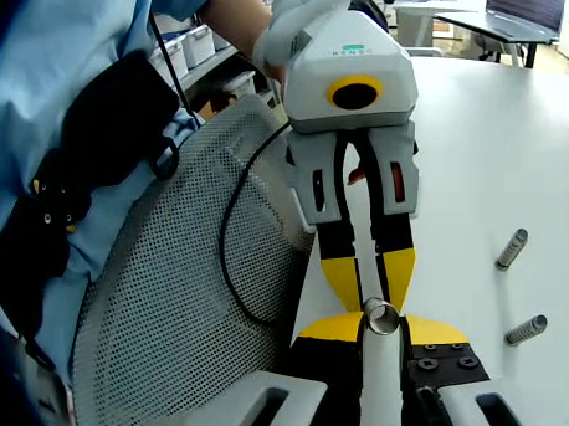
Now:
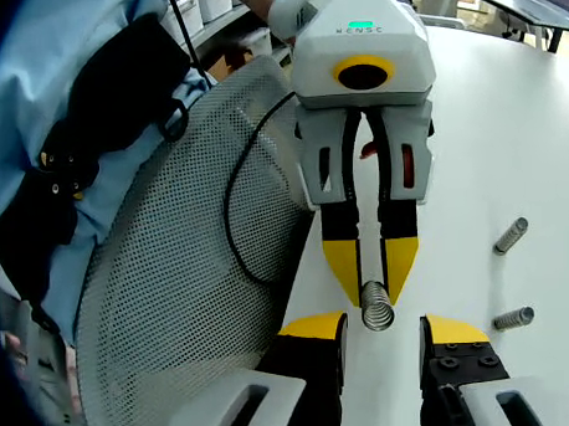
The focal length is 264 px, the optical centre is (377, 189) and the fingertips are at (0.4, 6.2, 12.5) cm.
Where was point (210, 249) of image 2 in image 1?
[207, 289]
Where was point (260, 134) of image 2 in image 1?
[250, 173]
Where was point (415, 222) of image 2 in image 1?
[410, 235]
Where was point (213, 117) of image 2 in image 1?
[203, 156]
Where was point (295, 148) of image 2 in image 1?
[286, 180]
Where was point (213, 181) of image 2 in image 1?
[206, 221]
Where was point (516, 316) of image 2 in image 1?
[528, 326]
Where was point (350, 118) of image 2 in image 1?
[340, 142]
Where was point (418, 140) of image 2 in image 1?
[404, 158]
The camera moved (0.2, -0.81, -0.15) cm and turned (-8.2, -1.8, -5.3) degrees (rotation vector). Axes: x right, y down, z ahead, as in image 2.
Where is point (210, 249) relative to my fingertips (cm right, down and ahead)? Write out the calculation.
Same point in image 1: (207, 289)
Lens distortion: too large to triangulate
Depth by eye: about 20.7 cm
Right of the camera: about -15.6 cm
Down from the camera: about 5.6 cm
From the fingertips = (right, down, depth) - fingertips = (-15.6, 5.6, 20.7) - (0.4, 6.2, 12.5) = (-16.0, -0.6, 8.2) cm
Between the fingers? no
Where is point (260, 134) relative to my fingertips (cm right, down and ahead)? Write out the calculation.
Same point in image 1: (250, 173)
Lens distortion: too large to triangulate
Depth by eye: about 26.8 cm
Right of the camera: about -13.0 cm
Down from the camera: about -6.0 cm
From the fingertips = (right, down, depth) - fingertips = (-13.0, -6.0, 26.8) - (0.4, 6.2, 12.5) = (-13.4, -12.2, 14.3) cm
Between the fingers? no
